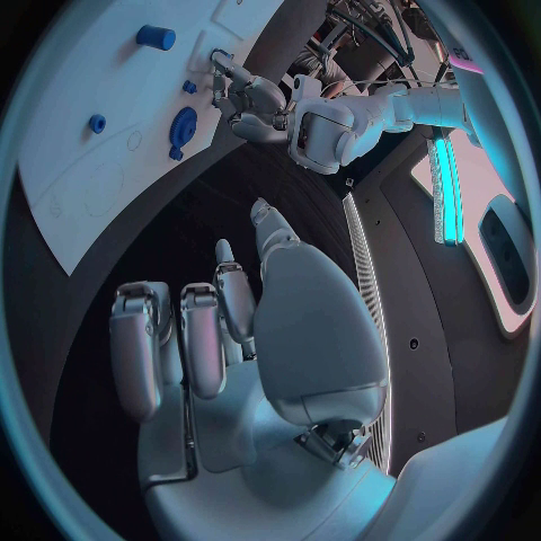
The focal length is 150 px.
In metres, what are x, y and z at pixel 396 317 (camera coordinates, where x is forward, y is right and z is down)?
(1.023, 1.144, 0.331)

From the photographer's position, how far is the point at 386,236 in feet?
4.744

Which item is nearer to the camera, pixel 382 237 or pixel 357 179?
pixel 382 237

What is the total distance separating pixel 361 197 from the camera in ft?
6.725

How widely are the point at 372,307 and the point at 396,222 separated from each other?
93.3cm

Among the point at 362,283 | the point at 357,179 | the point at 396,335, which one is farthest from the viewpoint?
the point at 357,179

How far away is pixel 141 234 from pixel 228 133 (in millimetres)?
363

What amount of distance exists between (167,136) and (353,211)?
248.3 centimetres

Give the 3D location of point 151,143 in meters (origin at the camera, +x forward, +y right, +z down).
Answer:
(0.156, -0.169, -0.150)

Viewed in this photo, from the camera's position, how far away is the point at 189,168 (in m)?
0.338

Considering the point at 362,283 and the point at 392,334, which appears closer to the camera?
the point at 392,334

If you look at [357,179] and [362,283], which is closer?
[362,283]

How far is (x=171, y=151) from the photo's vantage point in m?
0.209

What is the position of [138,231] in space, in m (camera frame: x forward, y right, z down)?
(0.253, -0.274, -0.066)

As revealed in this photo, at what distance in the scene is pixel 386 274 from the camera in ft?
4.182

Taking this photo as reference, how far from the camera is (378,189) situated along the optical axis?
183.4cm

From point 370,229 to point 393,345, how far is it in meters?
1.219

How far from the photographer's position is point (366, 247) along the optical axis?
160.6cm

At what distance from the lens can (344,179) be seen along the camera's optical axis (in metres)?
2.200

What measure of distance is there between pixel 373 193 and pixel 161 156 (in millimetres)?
2607

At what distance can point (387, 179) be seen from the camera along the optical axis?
1.759 meters

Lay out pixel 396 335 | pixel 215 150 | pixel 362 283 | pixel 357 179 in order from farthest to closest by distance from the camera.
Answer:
pixel 357 179 > pixel 362 283 > pixel 396 335 > pixel 215 150

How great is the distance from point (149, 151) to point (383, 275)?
1.801 m
